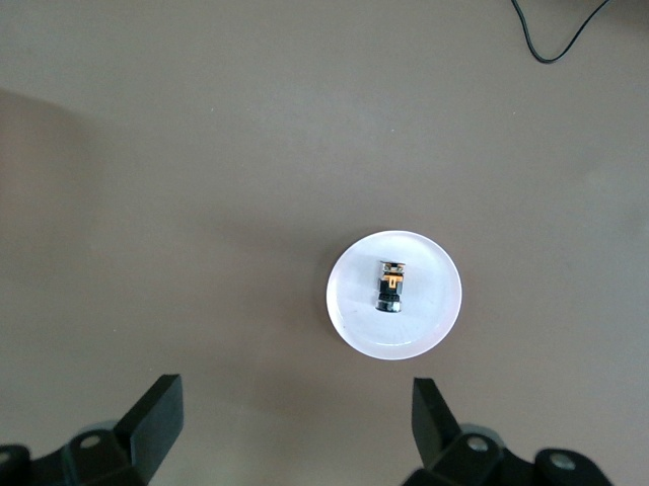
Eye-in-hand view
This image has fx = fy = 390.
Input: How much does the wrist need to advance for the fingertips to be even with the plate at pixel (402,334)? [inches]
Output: 15.1 in
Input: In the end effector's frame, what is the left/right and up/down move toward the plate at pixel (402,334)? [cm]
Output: Right by 12.1 cm and down by 11.4 cm
